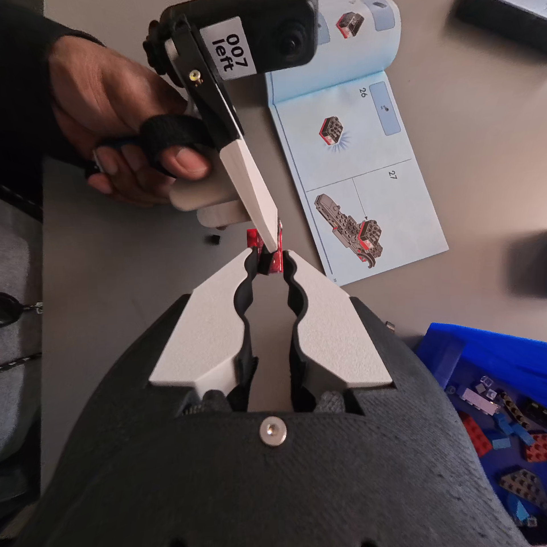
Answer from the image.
extra depth of point x=417, y=300 over point x=24, y=73 - 9 centimetres.
point x=211, y=150 or point x=24, y=256 in front - Point x=211, y=150.
distant one of point x=240, y=401, point x=246, y=1 - Point x=240, y=401.
3D dist point x=24, y=73 to point x=246, y=1 - 14 centimetres.
dist point x=24, y=256 to point x=211, y=150 - 22 centimetres.
3D distance between point x=240, y=401 and point x=417, y=300 - 20 centimetres.
estimated depth of point x=16, y=411 - 21 centimetres.
